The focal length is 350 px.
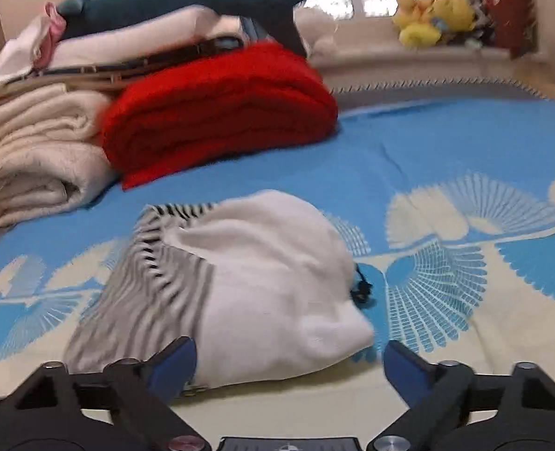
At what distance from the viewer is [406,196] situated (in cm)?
53.1

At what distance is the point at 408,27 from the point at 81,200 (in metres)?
1.26

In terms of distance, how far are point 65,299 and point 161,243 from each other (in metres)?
0.27

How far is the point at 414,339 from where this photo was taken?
0.31m

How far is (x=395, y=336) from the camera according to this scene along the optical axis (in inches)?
12.49

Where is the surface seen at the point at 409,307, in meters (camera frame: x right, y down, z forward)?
(0.140, 0.085, 0.344)

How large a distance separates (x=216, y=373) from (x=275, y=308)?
8.1 centimetres

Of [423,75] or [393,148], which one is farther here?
[423,75]

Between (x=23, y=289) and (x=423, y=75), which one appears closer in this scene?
(x=23, y=289)

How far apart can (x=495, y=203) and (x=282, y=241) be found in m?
0.35

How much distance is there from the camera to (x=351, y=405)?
0.27 m

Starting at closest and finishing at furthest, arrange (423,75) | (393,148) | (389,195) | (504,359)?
(504,359) < (389,195) < (393,148) < (423,75)

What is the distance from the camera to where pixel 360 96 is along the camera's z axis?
1.10 m

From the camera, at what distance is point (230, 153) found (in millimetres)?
872

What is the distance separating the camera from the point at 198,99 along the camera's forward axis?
2.431ft

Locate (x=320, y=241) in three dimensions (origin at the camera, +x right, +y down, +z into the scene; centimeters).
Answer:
(4.2, 1.5, 33.8)

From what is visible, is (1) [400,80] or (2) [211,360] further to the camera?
(1) [400,80]

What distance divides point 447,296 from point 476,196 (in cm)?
23.3

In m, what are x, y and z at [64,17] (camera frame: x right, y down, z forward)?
(-0.665, -0.675, 0.797)

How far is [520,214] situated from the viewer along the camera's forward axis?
1.394 ft

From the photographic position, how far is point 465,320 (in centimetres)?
30.8

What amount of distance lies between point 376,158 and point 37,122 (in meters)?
0.93

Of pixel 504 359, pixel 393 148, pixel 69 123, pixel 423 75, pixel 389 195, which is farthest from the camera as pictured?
pixel 423 75
